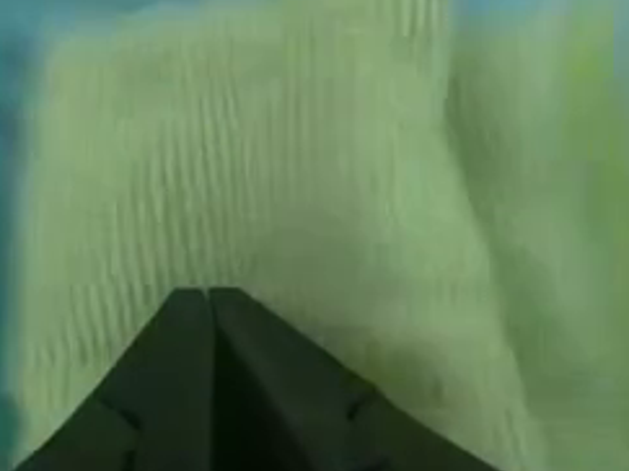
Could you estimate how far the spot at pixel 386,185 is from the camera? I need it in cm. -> 11.8 cm.
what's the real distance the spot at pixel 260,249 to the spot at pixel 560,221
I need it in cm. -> 5.4 cm.
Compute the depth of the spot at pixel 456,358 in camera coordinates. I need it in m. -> 0.118 m.
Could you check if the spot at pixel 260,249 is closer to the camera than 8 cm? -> No.
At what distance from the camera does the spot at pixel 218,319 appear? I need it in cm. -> 9.6 cm.
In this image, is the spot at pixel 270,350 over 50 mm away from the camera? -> Yes.
